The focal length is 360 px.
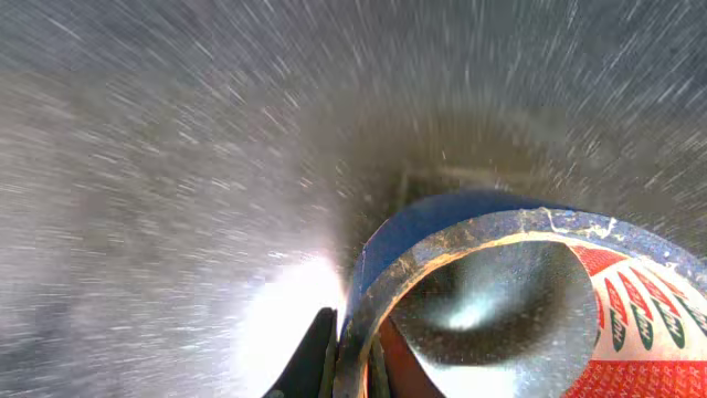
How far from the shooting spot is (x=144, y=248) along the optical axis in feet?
0.55

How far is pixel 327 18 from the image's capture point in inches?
5.98

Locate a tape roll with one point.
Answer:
(442,221)

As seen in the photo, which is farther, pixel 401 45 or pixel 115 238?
pixel 115 238

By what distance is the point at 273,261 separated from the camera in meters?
0.16

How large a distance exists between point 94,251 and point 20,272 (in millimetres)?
42

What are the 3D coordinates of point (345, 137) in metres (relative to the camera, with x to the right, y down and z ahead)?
(-0.003, -0.027, 0.152)

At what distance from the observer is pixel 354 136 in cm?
15.2

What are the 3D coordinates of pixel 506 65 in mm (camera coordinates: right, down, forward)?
(61, -54, 142)

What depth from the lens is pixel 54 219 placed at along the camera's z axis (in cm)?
17.3

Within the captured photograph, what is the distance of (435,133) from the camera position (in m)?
0.15

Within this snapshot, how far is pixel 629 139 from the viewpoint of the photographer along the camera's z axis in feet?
0.45

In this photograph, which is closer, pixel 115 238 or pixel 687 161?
pixel 687 161

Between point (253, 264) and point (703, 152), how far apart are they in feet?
0.59

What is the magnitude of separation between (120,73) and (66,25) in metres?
0.04

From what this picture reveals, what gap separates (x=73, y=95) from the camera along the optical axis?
0.17 m

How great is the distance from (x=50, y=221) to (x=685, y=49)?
280 millimetres
